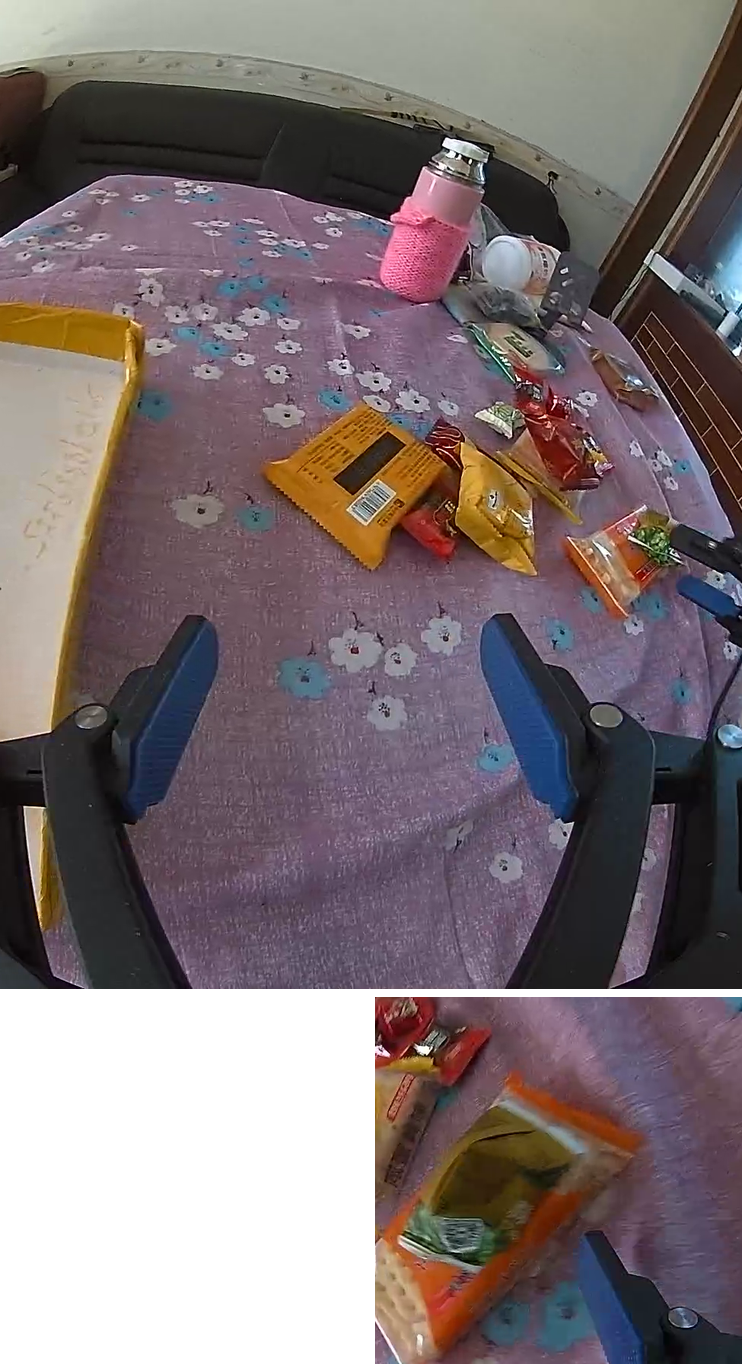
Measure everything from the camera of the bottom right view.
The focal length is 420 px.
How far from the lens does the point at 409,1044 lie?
224 millimetres

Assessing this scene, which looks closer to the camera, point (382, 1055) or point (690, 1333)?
point (690, 1333)

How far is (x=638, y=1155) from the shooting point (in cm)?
14.3

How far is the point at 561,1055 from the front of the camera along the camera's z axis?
0.17m

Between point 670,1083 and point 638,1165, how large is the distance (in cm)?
3.6

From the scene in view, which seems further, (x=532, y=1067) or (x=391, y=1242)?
(x=532, y=1067)

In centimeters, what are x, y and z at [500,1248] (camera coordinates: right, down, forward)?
(-1.9, 2.3, 13.8)

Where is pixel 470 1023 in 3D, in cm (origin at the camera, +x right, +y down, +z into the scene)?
(-4.7, -8.7, 21.4)

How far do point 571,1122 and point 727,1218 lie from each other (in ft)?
0.21

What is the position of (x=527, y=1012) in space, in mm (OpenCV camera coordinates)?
(-14, -83, 194)

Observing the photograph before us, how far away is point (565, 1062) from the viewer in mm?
172

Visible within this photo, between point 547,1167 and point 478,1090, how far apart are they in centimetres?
8.2

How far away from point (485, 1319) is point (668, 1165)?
89mm

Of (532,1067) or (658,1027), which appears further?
(532,1067)

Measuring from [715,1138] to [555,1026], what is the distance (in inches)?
3.49

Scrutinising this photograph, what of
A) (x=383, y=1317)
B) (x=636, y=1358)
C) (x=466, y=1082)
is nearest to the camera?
(x=636, y=1358)

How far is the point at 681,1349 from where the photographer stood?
7.8 cm

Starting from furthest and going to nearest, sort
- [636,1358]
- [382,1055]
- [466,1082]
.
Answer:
1. [382,1055]
2. [466,1082]
3. [636,1358]

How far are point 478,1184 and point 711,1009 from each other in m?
0.11

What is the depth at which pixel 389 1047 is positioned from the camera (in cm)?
23.9

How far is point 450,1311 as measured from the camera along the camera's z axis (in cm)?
14.0

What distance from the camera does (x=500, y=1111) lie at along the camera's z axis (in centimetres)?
14.7

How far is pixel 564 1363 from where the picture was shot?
13.5cm
